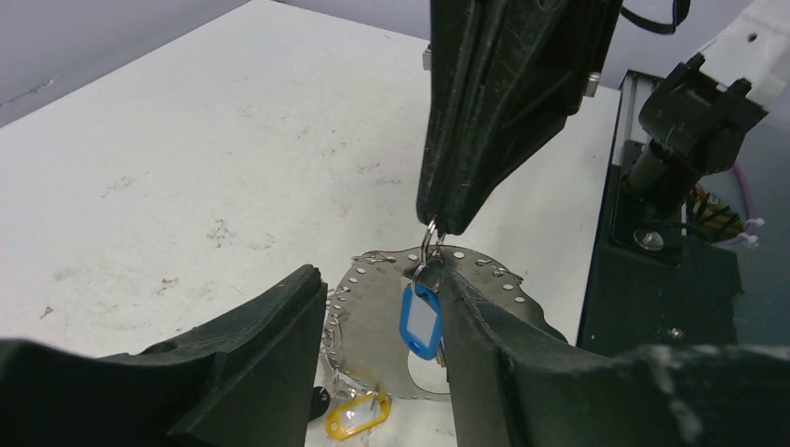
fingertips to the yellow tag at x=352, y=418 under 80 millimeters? no
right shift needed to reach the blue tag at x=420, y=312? yes
